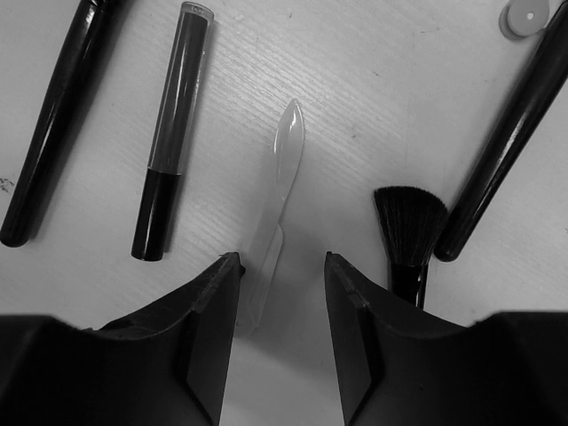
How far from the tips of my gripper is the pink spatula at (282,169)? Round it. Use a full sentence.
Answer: The straight-line distance between the gripper tips and the pink spatula at (282,169) is 0.04m.
